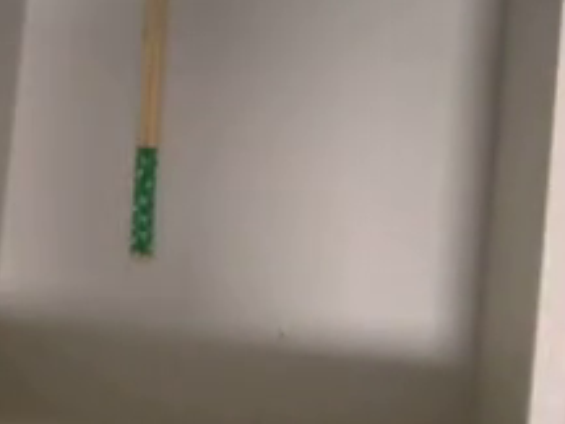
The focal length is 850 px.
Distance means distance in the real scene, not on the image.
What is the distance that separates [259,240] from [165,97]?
116 mm

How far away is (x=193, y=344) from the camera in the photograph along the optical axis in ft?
1.833

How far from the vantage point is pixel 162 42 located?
1.892 ft

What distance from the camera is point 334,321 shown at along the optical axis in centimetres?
55.8

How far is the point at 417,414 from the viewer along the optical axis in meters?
0.548

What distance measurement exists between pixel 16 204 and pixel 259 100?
0.177 m

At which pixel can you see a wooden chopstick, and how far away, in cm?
(149,71), 57.4 cm

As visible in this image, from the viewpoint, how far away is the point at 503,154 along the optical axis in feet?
1.771

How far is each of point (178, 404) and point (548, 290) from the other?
0.251 m

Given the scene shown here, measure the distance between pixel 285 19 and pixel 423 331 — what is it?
226mm

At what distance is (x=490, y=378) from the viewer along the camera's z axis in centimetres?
50.0

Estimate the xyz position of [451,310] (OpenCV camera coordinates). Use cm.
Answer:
(10.7, 6.4, 55.4)

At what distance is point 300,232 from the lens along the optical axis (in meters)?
0.565

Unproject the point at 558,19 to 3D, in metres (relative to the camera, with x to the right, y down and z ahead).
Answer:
(0.141, -0.099, 0.452)

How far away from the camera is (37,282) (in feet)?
1.844
